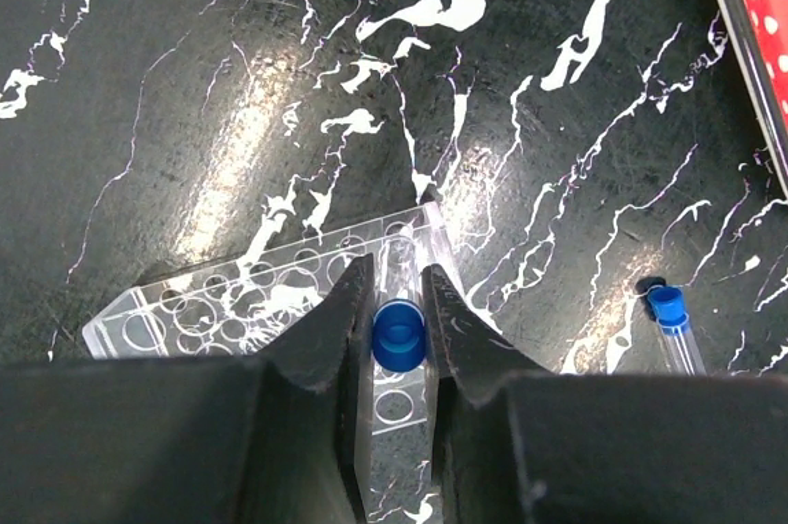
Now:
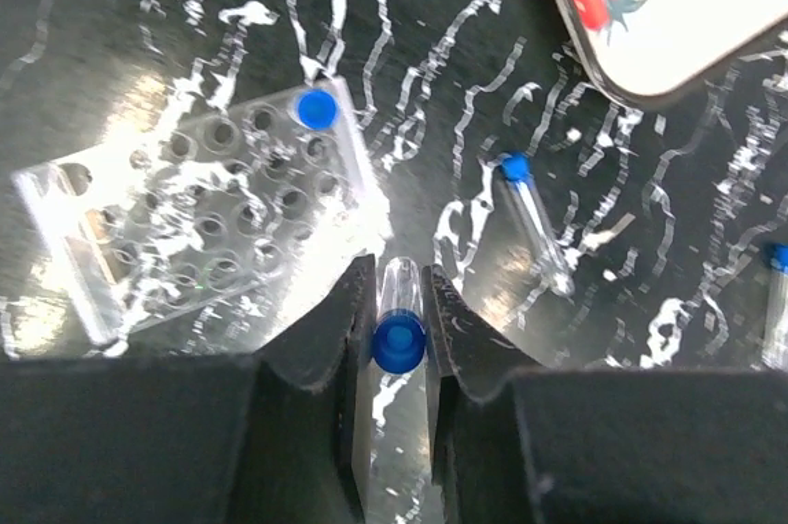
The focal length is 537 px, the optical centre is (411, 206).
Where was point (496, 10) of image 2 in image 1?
[662, 109]
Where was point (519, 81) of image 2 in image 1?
[685, 197]
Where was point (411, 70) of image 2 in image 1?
[545, 186]
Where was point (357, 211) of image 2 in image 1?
hidden
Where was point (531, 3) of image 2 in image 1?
[713, 98]
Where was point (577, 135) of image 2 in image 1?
[756, 263]
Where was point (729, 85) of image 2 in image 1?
out of view
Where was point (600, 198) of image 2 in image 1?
[780, 339]
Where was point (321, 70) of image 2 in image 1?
[434, 186]
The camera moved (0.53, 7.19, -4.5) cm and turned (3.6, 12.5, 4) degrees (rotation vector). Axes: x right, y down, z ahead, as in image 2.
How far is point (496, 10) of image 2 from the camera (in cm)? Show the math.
Same point in image 1: (662, 109)
Lens distortion: small
Without the rotation = (662, 109) rotated by (-3.6, -12.5, -4) degrees = (523, 137)
Shift in y = 137 - 10 = 127 px
Pixels from centre = 137 - 206 = -69 px
Depth = (focal length × move down - pixels from centre × move ahead) / shift = (537 × 7.19 - (-69) × (-4.5)) / 127 = (3861.03 - 310.5) / 127 = 3550.53 / 127 = 28.0 cm
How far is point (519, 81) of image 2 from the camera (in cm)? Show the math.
Same point in image 1: (685, 197)
Lens distortion: small
Without the rotation = (685, 197) rotated by (-3.6, -12.5, -4) degrees = (550, 217)
Shift in y = 217 - 81 = 136 px
Pixels from centre = 217 - 206 = 11 px
Depth = (focal length × move down - pixels from centre × move ahead) / shift = (537 × 7.19 - 11 × (-4.5)) / 136 = (3861.03 - (-49.5)) / 136 = 3910.53 / 136 = 28.8 cm
